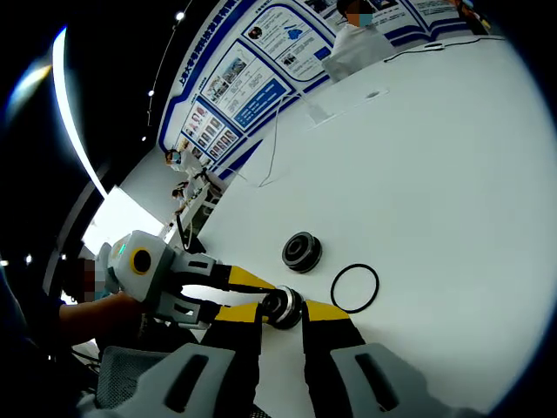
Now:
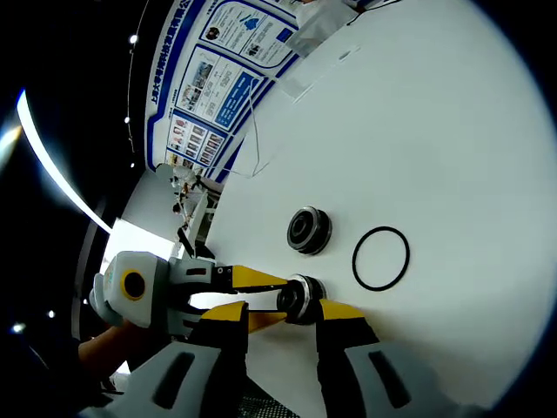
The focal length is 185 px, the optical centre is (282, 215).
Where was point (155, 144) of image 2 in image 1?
[171, 124]
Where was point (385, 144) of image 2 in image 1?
[383, 196]
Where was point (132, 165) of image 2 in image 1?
[143, 138]
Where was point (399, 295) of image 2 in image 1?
[362, 320]
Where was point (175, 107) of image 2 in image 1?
[200, 94]
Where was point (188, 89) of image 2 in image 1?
[217, 80]
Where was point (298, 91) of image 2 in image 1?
[321, 117]
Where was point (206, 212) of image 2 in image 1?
[203, 204]
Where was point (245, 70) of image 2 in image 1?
[276, 78]
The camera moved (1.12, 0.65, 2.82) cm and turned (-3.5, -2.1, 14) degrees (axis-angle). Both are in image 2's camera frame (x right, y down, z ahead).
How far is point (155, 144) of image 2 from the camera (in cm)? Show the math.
Match in image 1: (171, 124)
Lens distortion: too large to triangulate
Estimated depth ≈ 289.2 cm
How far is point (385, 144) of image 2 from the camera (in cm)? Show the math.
Match in image 1: (383, 196)
Lens distortion: too large to triangulate
Estimated depth ≈ 13.4 cm
